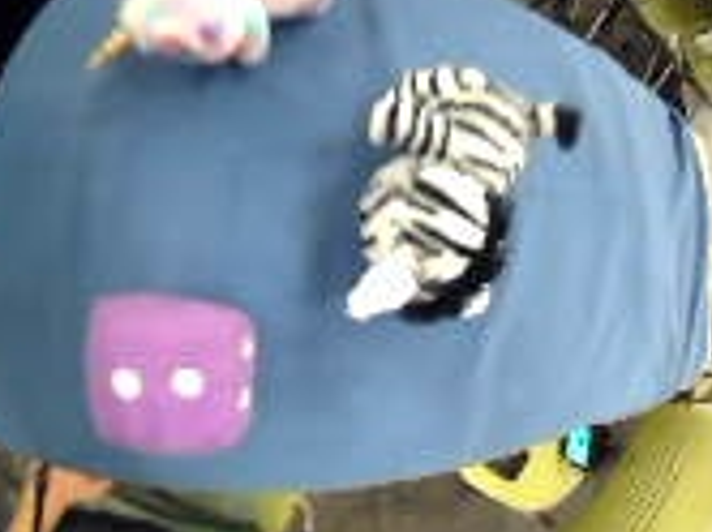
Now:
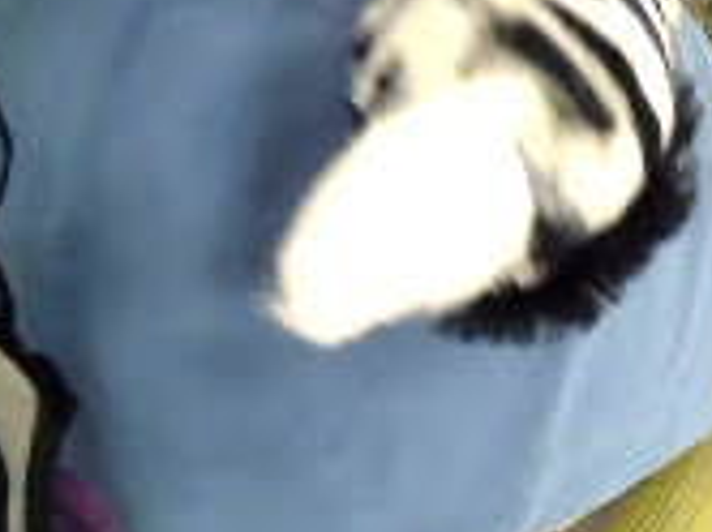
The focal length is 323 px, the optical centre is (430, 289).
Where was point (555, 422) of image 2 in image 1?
[476, 379]
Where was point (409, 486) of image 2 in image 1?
[388, 410]
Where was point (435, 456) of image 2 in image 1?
[401, 393]
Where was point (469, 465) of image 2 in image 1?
[422, 400]
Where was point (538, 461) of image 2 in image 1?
[467, 403]
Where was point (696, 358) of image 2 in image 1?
[606, 342]
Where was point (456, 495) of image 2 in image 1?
[416, 418]
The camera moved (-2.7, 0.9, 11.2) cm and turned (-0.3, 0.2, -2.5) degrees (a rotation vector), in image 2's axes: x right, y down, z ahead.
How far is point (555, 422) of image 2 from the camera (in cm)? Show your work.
Match in image 1: (476, 379)
Lens distortion: too large to triangulate
Depth ≈ 14.1 cm
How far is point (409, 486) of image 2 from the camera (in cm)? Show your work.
Match in image 1: (388, 410)
Lens distortion: too large to triangulate
Depth ≈ 11.2 cm
